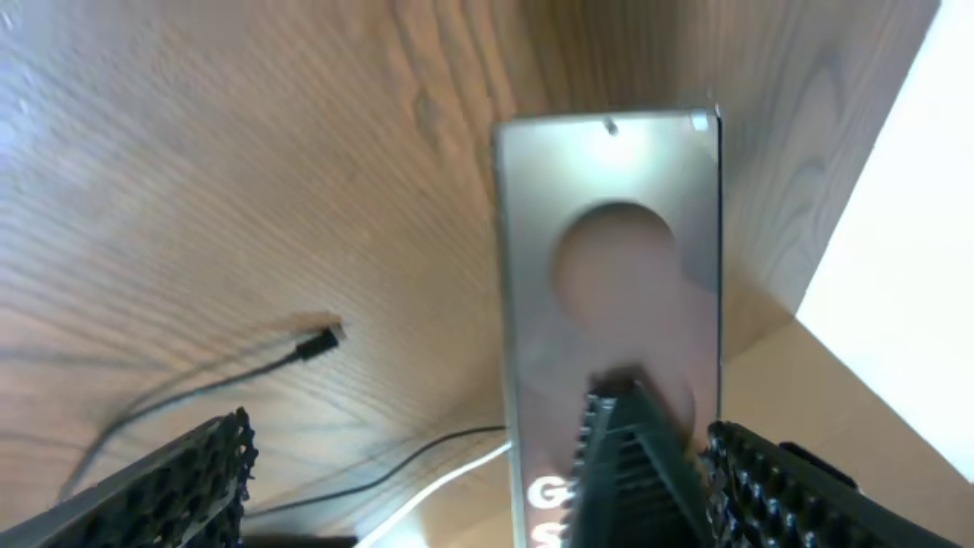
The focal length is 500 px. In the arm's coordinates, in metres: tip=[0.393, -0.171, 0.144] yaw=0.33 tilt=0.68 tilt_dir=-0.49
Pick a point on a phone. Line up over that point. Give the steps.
Phone: at (609, 289)
Where the gripper would land: (281, 65)
Gap right in the image ≈ 0.064 m
Gap up in the image ≈ -0.033 m
Image right, in the arm's axes = (cos(yaw), sin(yaw)) = (cos(0.33), sin(0.33)) = (0.946, 0.324)
Image up, in the arm's axes = (-sin(yaw), cos(yaw)) = (-0.324, 0.946)
Move = gap right * image right + gap up * image up = 0.064 * (0.946, 0.324) + (-0.033) * (-0.324, 0.946) = (0.071, -0.010) m
Target = tip + move = (0.393, -0.171) + (0.071, -0.010) = (0.464, -0.181) m
Length of the move = sqrt(0.071^2 + (-0.010)^2) = 0.072 m
Lined up already (within 0.02 m)? 0.072 >= 0.02, so no
